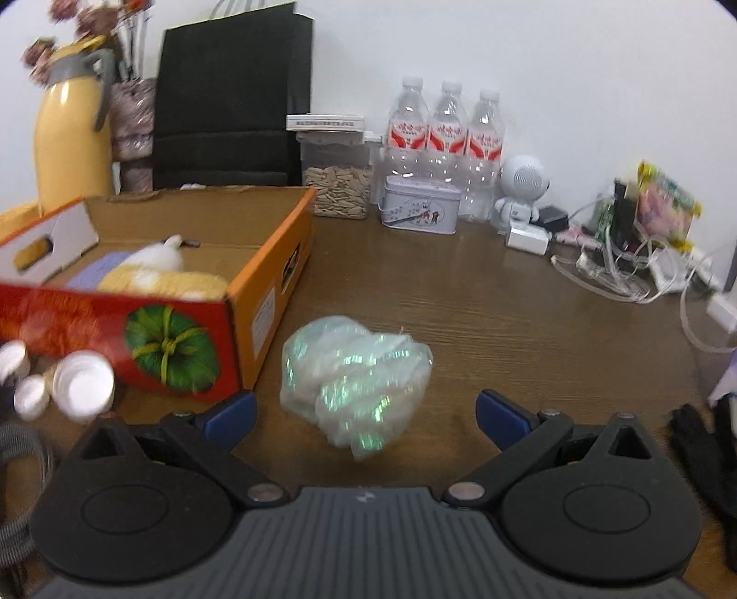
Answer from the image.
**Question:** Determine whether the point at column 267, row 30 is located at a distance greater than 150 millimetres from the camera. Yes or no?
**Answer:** yes

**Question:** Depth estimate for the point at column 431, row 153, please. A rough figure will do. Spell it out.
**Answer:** four hundred eighty-six millimetres

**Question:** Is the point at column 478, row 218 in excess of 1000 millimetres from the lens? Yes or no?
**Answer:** no

